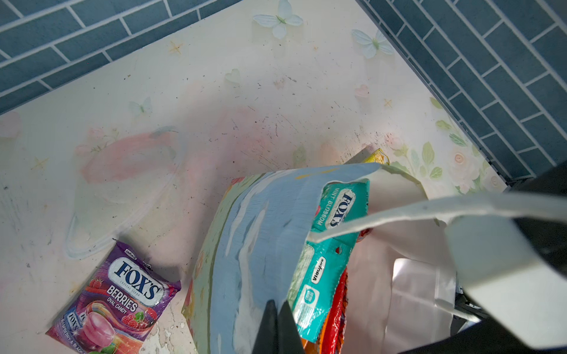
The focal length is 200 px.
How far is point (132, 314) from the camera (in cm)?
30.3
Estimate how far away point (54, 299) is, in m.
0.319
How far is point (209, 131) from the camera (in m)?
0.398
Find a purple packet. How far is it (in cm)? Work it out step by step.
Position in the image: (107, 322)
Edges: (84, 287), (149, 333)
Span in the image = √((149 − 84)² + (333 − 287)²) = 80 px
Actual span ≈ 12.2 cm
Distance = focal length × actual span ÷ span in the image = 200 × 12.2 ÷ 80 = 30.5 cm
